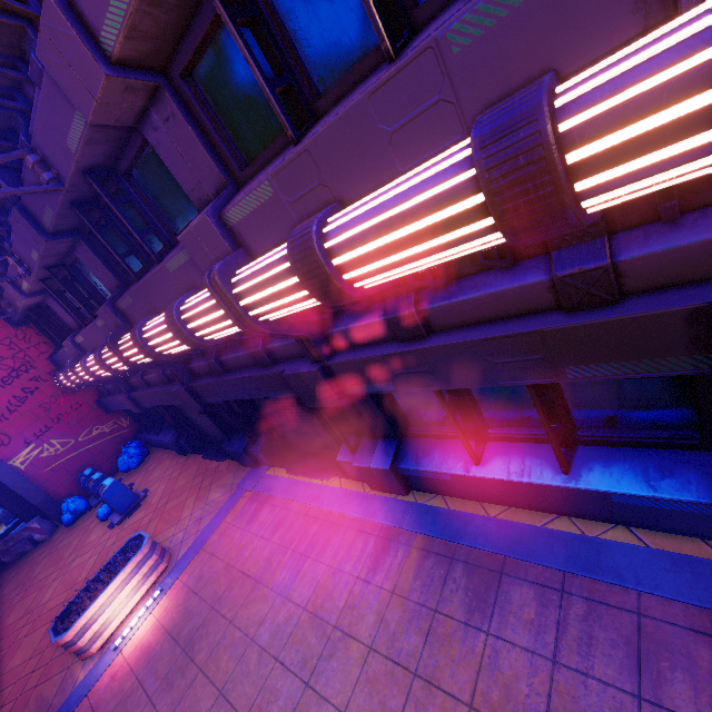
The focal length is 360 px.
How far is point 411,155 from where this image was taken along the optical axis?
2.81 meters

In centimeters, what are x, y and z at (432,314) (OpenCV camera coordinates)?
(87, -48, 406)

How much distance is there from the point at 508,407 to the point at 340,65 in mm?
4434

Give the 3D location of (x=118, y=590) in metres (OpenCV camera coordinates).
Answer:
(-5.06, 4.99, 7.59)

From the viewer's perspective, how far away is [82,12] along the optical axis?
3.46m

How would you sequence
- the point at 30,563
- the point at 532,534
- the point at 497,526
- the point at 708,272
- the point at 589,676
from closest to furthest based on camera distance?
the point at 708,272, the point at 589,676, the point at 532,534, the point at 497,526, the point at 30,563

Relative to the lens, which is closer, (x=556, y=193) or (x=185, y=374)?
(x=556, y=193)

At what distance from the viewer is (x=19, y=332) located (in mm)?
14039

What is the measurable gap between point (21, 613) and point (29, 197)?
37.6ft

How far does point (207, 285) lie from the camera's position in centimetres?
430

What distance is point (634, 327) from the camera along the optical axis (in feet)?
9.23

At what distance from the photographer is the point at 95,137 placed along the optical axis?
4.71m

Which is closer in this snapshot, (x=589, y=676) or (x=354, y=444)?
(x=589, y=676)

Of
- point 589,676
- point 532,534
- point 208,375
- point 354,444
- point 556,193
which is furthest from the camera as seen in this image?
point 208,375

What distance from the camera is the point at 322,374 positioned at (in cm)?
524

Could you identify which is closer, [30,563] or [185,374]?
[185,374]

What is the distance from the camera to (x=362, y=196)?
3242 mm

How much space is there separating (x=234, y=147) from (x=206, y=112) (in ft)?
1.44

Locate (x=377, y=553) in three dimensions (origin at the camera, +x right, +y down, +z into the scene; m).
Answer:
(0.35, 3.20, 5.76)

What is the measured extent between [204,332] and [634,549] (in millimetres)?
6113

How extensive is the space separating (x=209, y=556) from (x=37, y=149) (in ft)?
26.6

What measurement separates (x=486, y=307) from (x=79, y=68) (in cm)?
495

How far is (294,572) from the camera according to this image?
20.8 ft
